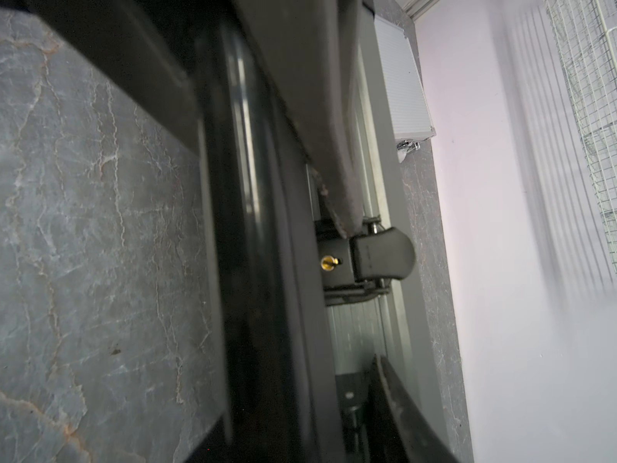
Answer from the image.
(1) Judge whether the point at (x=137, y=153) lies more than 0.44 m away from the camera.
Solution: no
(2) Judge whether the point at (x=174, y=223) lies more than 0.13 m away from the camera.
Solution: yes
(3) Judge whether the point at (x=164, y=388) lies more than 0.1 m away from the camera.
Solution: yes
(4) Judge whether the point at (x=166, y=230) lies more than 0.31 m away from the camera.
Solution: no
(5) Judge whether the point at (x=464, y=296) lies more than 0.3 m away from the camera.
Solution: yes
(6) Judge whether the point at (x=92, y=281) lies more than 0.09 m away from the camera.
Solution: yes
